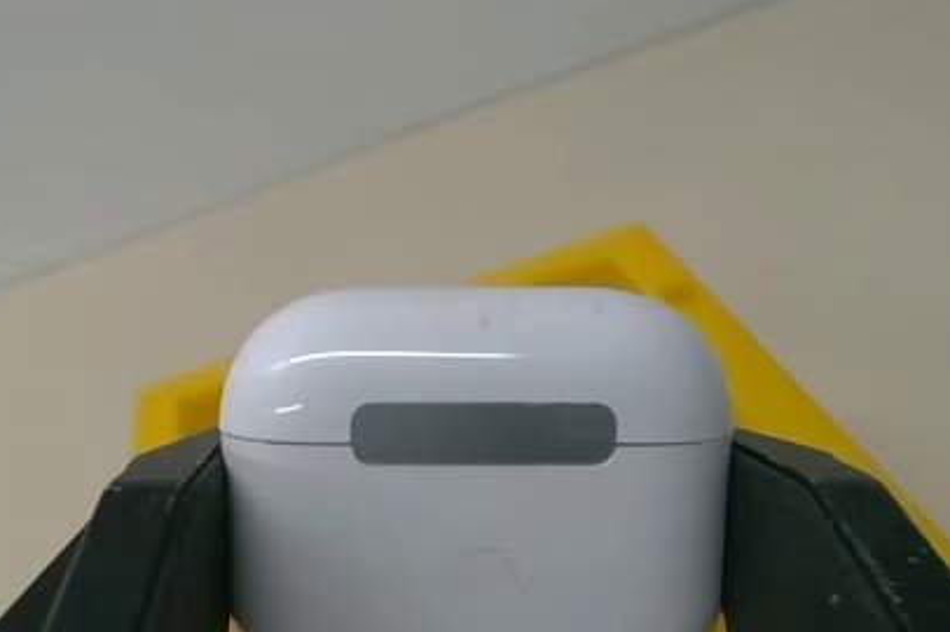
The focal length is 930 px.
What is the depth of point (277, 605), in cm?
8.7
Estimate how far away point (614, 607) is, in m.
0.085
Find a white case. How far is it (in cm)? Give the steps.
Position in the image: (480, 476)
Endpoints: (232, 499), (724, 499)
Size in the image = 724 − 232 = 492 px
Actual size ≈ 4.6 cm
Depth = focal length × actual size ÷ size in the image = 930 × 4.6 ÷ 492 = 8.7 cm
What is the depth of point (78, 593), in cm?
6.6
